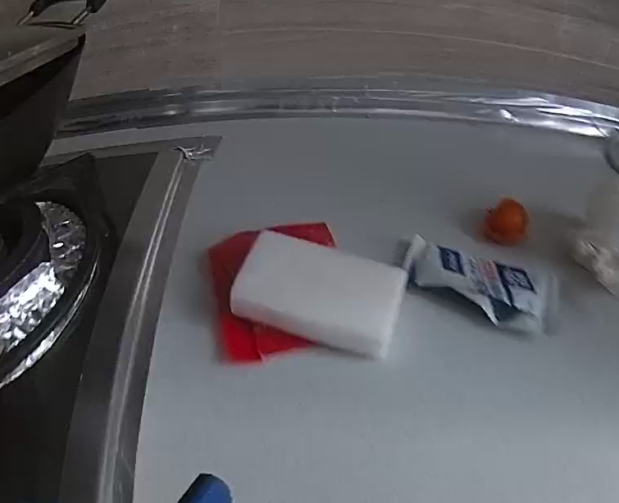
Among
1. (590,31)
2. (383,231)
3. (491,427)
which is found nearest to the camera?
(491,427)

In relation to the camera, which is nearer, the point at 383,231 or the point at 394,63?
the point at 383,231

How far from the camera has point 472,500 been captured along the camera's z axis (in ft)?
0.74

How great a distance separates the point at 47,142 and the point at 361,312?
0.24m

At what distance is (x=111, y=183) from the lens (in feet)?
1.42

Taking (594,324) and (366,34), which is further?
(366,34)

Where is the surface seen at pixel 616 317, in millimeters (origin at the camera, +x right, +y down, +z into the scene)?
(223, 43, 318)

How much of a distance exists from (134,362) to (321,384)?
119 millimetres

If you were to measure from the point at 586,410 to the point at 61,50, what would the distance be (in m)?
0.38

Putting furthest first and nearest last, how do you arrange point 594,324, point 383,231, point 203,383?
point 383,231 > point 594,324 > point 203,383

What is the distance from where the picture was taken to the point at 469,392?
0.28 m

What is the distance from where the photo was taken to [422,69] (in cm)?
51.5

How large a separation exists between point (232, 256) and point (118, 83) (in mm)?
299

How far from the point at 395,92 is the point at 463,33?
9.9cm

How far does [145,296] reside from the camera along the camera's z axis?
0.34 meters

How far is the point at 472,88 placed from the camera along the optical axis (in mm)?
527

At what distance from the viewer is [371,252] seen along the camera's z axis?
1.213ft

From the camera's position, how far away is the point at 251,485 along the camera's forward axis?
0.24 m

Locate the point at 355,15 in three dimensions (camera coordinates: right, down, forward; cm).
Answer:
(3.3, -24.2, 47.6)

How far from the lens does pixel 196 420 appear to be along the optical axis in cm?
26.9

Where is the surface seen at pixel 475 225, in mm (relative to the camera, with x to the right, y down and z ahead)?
(133, -23, 395)

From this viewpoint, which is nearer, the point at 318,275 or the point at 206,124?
the point at 318,275

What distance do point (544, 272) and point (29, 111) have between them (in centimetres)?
36.6
